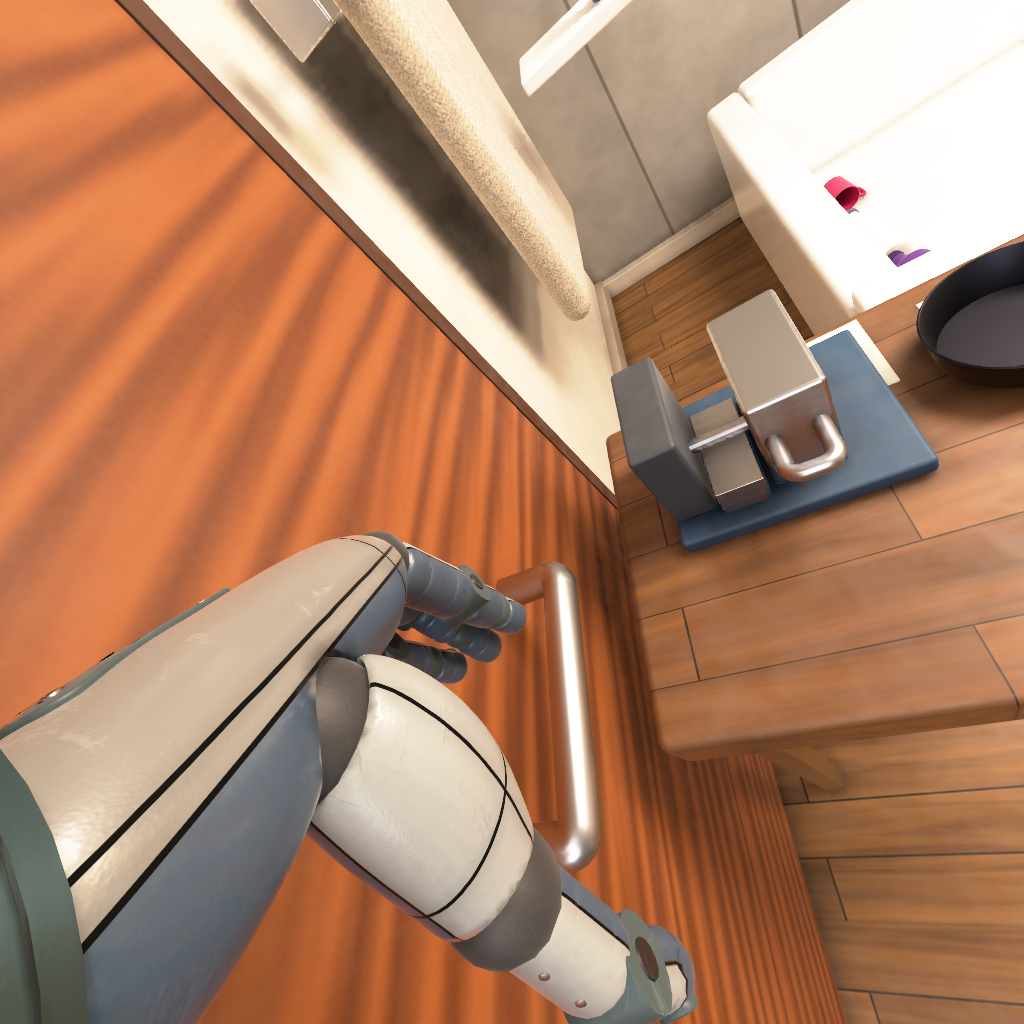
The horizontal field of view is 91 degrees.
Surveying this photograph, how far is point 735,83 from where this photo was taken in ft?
5.88

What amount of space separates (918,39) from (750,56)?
0.49 m

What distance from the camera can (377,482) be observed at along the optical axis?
41.2 cm

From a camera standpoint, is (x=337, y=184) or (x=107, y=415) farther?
(x=337, y=184)

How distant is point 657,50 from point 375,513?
2.16 meters

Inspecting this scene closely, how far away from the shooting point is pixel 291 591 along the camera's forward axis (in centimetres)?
8.6

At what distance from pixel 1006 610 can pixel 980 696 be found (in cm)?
7.1

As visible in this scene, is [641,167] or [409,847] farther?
[641,167]

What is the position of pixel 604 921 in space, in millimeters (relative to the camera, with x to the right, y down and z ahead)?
(18, 78, 95)

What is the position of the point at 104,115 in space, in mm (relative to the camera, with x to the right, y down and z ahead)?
(-269, -262, 328)

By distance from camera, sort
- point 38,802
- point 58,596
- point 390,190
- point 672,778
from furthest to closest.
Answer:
point 390,190
point 672,778
point 58,596
point 38,802

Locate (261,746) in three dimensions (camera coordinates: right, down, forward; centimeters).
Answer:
(-3.0, 2.9, 6.0)

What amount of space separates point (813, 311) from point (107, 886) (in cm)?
167.4

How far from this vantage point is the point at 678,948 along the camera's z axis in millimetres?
112

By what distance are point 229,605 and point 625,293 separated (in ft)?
8.49

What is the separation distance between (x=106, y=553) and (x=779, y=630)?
52.0cm

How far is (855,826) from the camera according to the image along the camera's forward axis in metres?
1.02

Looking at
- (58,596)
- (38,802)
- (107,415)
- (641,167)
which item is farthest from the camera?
(641,167)

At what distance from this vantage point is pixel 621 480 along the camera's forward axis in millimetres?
686

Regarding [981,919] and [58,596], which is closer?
[58,596]

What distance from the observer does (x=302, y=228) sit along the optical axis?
456mm

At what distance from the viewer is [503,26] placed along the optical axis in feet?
5.46

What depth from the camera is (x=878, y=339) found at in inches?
21.86
